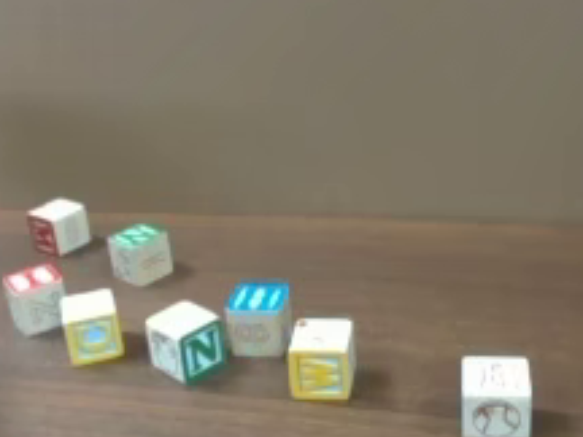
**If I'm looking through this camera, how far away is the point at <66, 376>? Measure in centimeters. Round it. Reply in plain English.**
The range from the camera to the point at <66, 376> is 48 cm.

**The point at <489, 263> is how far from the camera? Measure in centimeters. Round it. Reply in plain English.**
From where the picture was taken, the point at <489, 263> is about 57 cm away.

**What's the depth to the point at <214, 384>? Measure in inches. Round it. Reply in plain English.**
From the lens, the point at <214, 384> is about 18 in away.

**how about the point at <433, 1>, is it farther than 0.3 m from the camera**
Yep.

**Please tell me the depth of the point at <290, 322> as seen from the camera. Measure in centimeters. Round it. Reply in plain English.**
In camera coordinates, the point at <290, 322> has a depth of 48 cm.

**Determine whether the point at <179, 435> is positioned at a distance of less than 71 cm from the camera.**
Yep.

